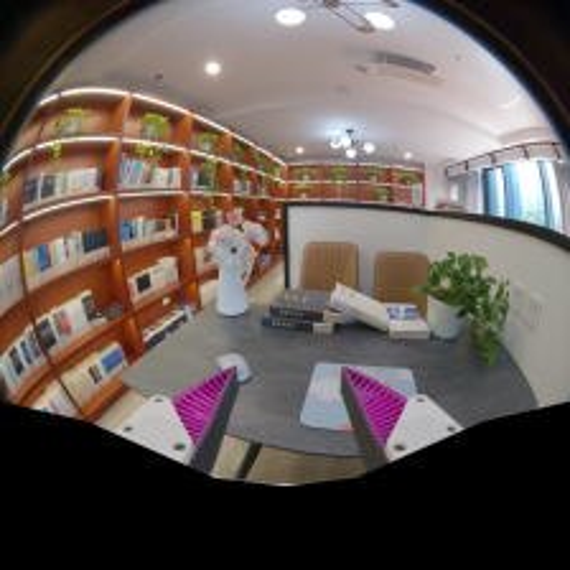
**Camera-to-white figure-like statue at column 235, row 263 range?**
roughly 2.3 feet

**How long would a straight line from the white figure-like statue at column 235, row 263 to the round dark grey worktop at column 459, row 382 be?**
roughly 2.5 feet

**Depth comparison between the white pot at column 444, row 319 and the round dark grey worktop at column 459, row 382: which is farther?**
the white pot

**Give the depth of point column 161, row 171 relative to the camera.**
roughly 5.0 feet

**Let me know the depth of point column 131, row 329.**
roughly 4.5 feet

